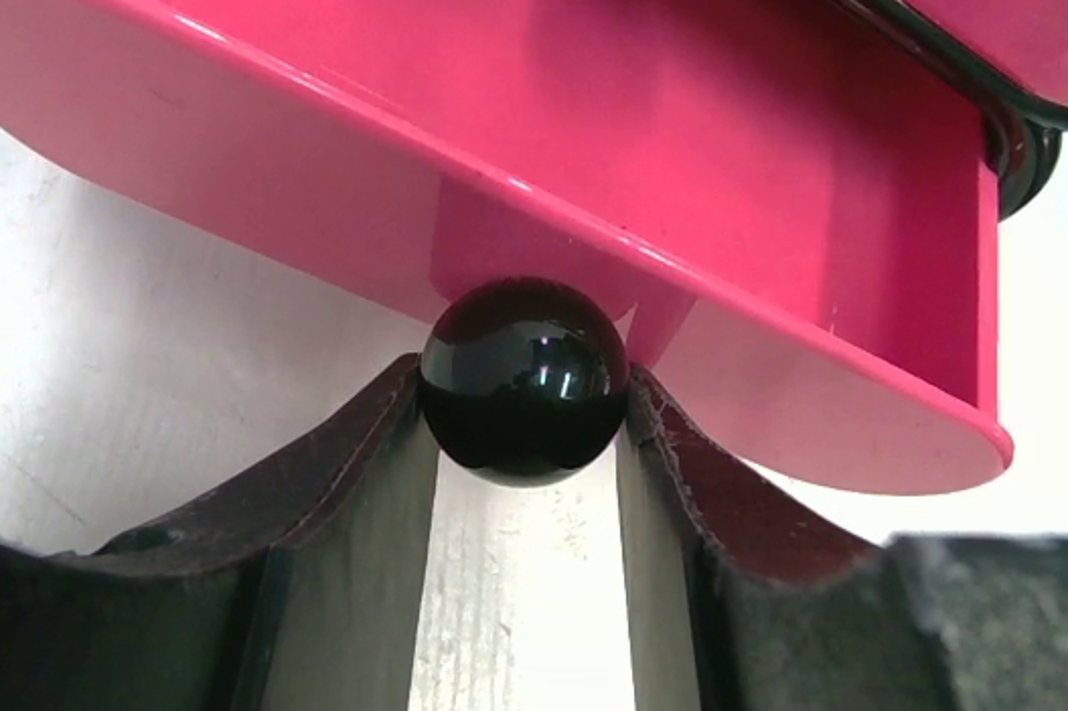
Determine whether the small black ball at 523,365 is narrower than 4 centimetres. Yes.
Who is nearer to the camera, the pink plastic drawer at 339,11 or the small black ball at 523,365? The small black ball.
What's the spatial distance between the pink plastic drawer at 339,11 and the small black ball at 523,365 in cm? 8.2 centimetres.
